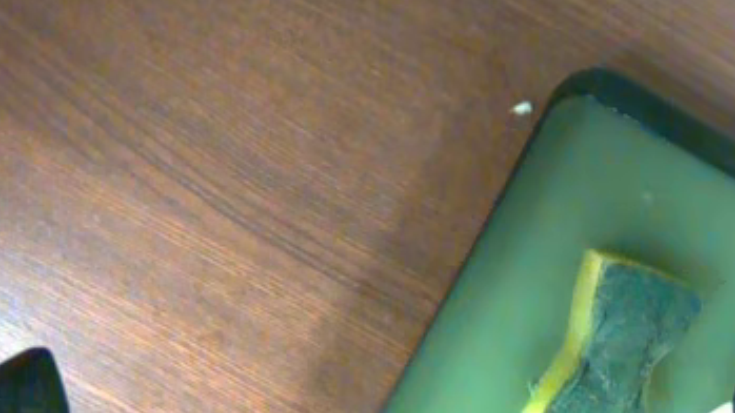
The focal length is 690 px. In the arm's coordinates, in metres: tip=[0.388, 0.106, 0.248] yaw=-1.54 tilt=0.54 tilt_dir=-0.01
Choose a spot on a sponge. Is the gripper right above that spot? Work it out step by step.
Sponge: pixel (637, 306)
Going straight down, the gripper lands at: (392, 247)
Gap right in the picture ~ 0.116 m
Gap up in the picture ~ -0.025 m
Picture right, in the arm's axes = (cos(yaw), sin(yaw)) = (cos(-1.54), sin(-1.54)) = (0.031, -1.000)
Picture up, in the arm's axes = (-sin(yaw), cos(yaw)) = (1.000, 0.031)
Move = gap right * picture right + gap up * picture up = 0.116 * (0.031, -1.000) + (-0.025) * (1.000, 0.031) = (-0.021, -0.117) m
Target = tip + move = (0.388, 0.106) + (-0.021, -0.117) = (0.367, -0.011) m
Distance to move = sqrt((-0.021)**2 + (-0.117)**2) = 0.119 m
Lined up (within 0.02 m)? 0.119 >= 0.02, so no
